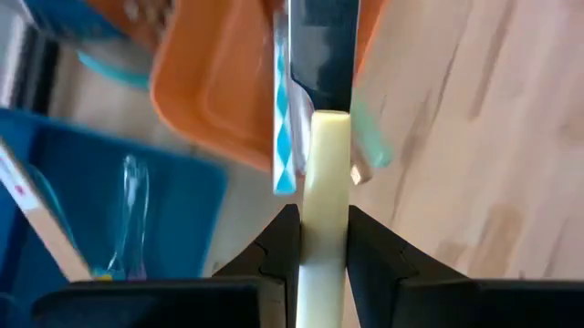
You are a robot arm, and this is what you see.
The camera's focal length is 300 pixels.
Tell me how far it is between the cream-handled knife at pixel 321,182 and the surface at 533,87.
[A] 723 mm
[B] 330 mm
[B] 330 mm

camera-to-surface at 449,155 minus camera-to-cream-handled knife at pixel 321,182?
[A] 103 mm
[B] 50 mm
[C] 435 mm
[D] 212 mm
[D] 212 mm

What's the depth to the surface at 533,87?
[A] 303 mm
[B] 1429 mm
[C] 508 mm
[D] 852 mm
[A] 303 mm

